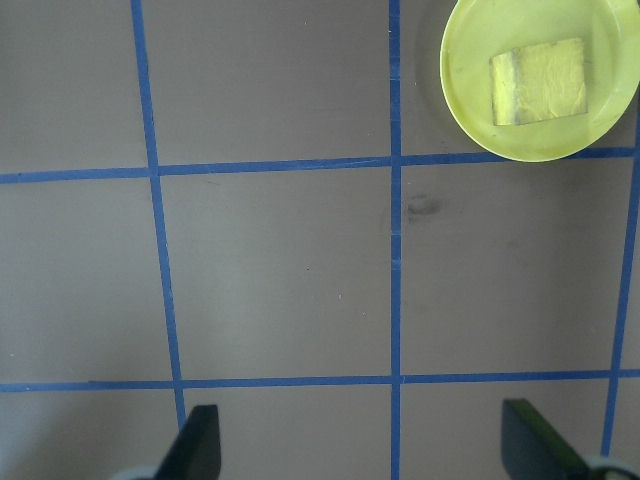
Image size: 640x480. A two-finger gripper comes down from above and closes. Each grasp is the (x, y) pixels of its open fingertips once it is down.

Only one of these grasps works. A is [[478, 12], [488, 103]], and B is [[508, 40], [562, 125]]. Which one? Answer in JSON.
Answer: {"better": "B", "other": "finger_hits_object"}

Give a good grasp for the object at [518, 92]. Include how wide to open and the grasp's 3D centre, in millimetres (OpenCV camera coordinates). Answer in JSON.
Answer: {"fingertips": [[526, 39], [540, 128]], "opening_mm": 78, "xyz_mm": [185, -137, 409]}

